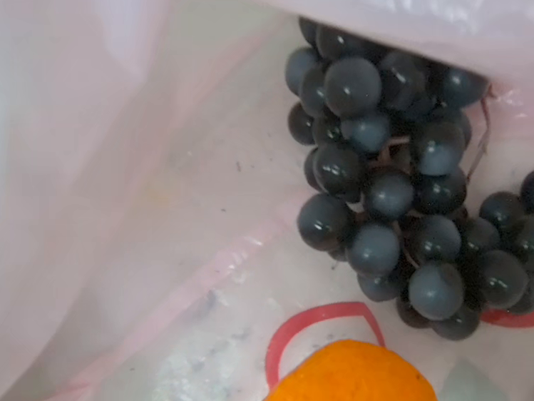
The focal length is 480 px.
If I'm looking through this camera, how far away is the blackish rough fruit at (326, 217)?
15.3cm

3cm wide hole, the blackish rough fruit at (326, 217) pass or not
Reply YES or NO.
YES

